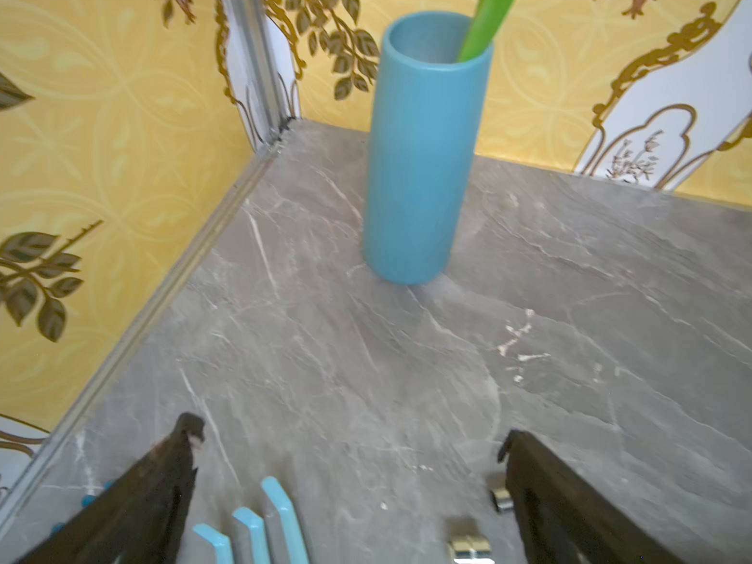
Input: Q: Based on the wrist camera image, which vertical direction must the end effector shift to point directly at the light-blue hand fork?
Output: Down.
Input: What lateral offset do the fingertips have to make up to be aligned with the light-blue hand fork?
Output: Left by 75 millimeters.
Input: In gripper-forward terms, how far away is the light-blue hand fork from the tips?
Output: ~77 millimeters.
